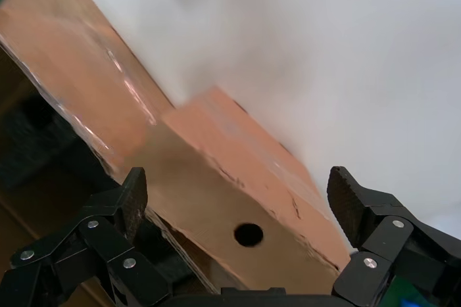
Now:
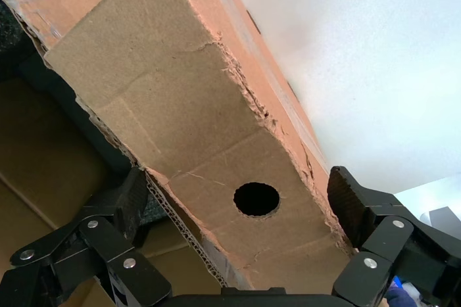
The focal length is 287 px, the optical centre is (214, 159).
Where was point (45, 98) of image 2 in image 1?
[82, 183]
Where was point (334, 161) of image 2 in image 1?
hidden
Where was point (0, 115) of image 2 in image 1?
[48, 200]
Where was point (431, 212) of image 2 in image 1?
hidden
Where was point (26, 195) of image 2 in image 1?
hidden
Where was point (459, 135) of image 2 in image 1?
[430, 178]
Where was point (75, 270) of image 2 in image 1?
on the gripper
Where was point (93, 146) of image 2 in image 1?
hidden
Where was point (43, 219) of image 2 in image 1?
[81, 287]
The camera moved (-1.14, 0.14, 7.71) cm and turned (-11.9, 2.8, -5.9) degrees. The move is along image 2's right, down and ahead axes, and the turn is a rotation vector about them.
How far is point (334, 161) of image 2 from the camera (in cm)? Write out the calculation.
Same point in image 1: hidden, so can't triangulate
Depth by eye: about 40.0 cm
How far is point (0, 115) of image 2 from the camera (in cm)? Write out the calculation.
Same point in image 1: (48, 200)
Lens distortion: small
Corrected for the turn = (48, 200) rotated by (11.9, -2.8, 5.9) degrees = (29, 122)
Parallax in x = 29 - 0 = 29 px
Pixels from centre = 29 - 214 = -185 px
Depth = (focal length * move right - pixels from centre * move ahead) / parallax = (287 * (-1.14) - (-185) * 7.71) / 29 = (-327.18 - (-1426.35)) / 29 = 1099.17 / 29 = 37.9 cm
